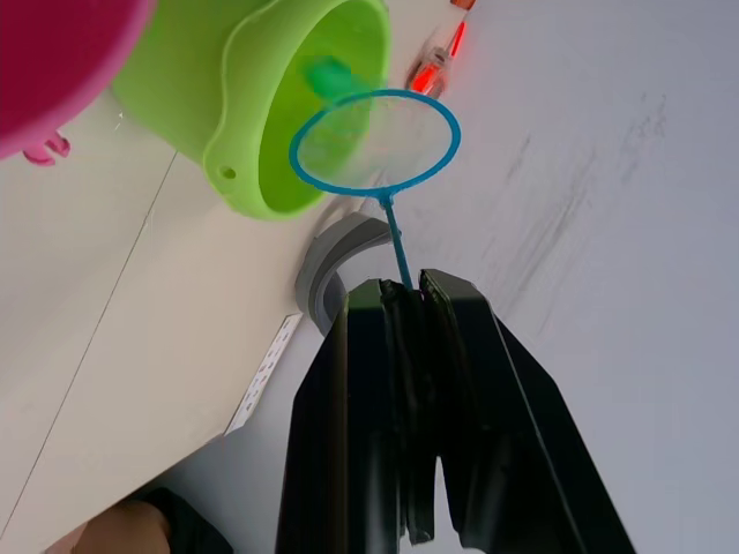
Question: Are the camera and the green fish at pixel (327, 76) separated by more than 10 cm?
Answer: Yes.

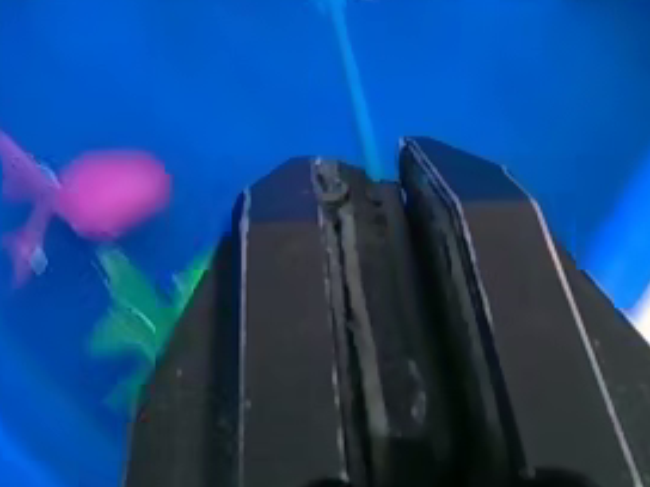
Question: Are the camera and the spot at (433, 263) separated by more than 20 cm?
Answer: No.

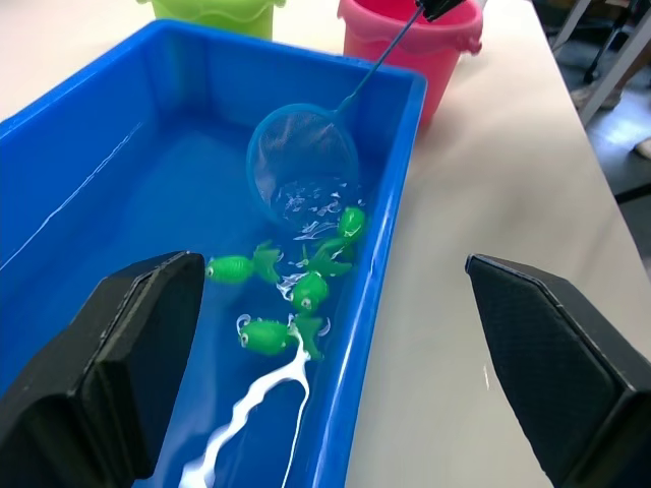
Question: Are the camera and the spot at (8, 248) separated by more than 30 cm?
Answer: No.

